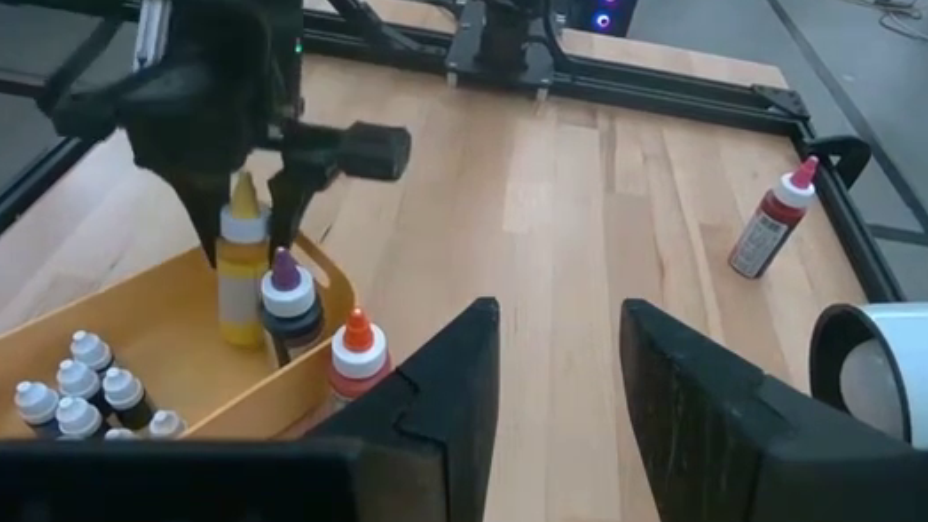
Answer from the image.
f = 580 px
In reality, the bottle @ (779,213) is 34 mm wide.
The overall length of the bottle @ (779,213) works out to 117 mm.
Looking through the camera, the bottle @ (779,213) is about 472 mm away.
